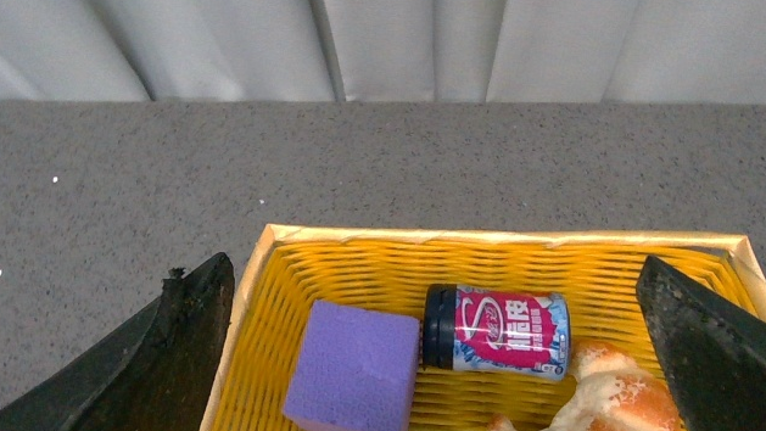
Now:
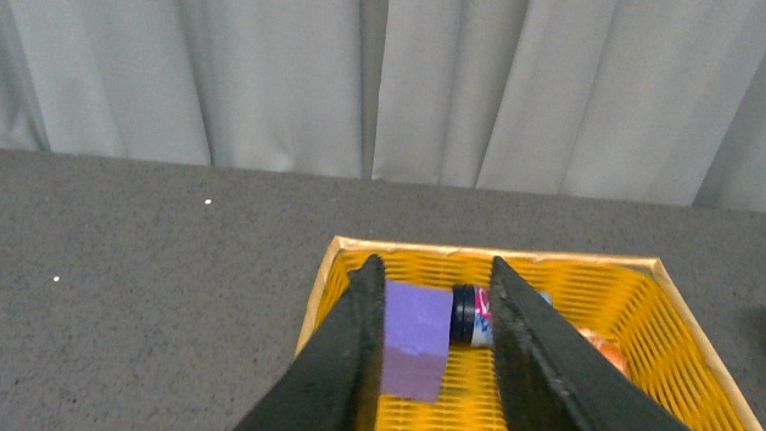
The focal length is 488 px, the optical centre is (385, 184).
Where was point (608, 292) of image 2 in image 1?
hidden
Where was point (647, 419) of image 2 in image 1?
on the gripper
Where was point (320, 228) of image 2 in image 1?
[276, 183]
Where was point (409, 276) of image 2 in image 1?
[372, 270]
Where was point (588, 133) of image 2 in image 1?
[650, 15]
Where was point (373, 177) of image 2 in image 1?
[347, 98]
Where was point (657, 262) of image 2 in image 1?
[741, 242]
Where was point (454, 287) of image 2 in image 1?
[429, 294]
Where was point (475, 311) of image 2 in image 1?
[455, 331]
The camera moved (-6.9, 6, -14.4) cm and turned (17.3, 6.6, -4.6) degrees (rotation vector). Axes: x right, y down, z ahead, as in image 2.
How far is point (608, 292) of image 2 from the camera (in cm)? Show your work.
Same point in image 1: hidden, so can't triangulate
Estimated depth ≈ 41.1 cm
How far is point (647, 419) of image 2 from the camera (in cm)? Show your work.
Same point in image 1: it moves with the camera, so can't triangulate
Estimated depth ≈ 6.0 cm
